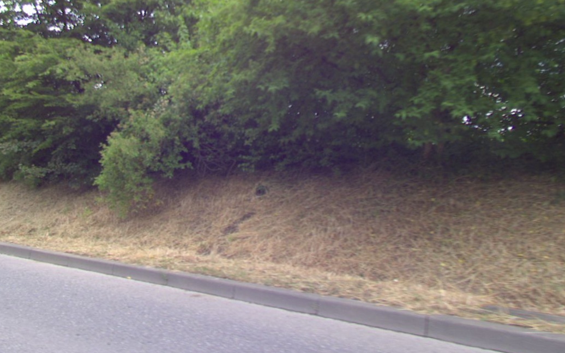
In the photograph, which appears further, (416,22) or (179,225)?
(179,225)

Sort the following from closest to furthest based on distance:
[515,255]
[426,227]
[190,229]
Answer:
[515,255], [426,227], [190,229]

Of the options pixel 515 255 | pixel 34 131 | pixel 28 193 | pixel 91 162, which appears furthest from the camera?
pixel 28 193

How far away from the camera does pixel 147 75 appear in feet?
32.9

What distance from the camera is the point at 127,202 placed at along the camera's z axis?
941 cm

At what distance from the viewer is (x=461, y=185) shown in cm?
773

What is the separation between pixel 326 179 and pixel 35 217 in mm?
6668

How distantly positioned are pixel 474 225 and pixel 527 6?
2.55m

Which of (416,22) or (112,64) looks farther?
(112,64)

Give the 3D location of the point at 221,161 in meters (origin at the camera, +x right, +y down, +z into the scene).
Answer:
(-1.15, -0.27, 10.03)

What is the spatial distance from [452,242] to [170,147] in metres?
5.20

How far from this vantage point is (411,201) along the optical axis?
25.2ft

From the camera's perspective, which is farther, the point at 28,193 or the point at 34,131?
the point at 28,193

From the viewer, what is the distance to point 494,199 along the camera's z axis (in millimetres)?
7315

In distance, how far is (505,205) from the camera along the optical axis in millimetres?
7088

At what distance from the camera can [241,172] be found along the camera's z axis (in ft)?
33.4

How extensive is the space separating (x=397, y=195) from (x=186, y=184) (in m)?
4.34

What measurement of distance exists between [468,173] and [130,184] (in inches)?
212

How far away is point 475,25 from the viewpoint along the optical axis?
6151 millimetres

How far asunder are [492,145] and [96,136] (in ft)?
27.5

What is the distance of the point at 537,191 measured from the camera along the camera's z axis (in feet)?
23.6

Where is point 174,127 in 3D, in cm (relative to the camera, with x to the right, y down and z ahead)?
(-186, -82, 918)

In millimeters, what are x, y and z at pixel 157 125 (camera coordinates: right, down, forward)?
(-2020, -801, 8563)
